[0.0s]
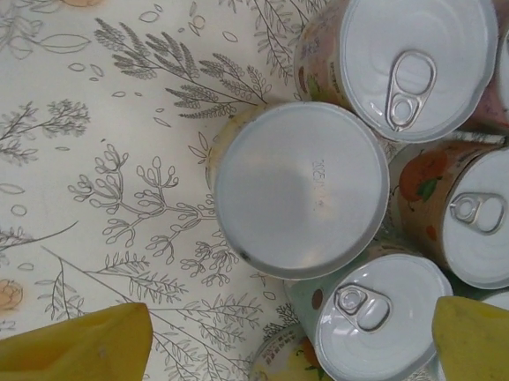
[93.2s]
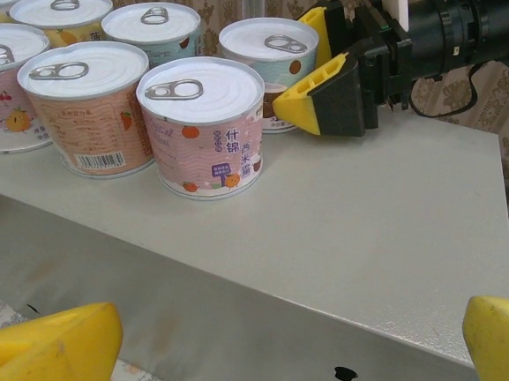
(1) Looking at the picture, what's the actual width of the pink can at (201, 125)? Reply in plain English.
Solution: Approximately 6.7 cm.
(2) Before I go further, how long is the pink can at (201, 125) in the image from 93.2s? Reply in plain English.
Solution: Somewhere around 9.6 cm.
